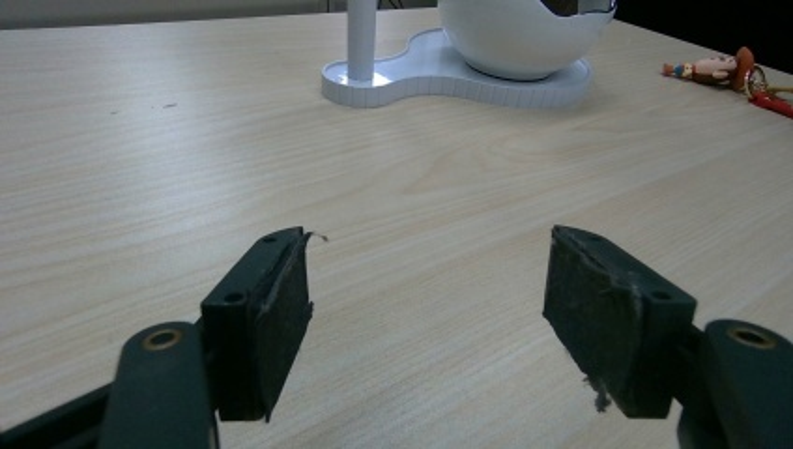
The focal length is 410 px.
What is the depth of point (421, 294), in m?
0.168
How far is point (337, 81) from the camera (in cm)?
29.4
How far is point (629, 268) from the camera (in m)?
0.078
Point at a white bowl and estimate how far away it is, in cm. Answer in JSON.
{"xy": [517, 42], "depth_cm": 28.7}
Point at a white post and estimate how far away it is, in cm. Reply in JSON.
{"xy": [360, 51], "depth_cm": 29.0}
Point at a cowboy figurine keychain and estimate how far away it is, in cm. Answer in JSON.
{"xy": [734, 72], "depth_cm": 38.6}
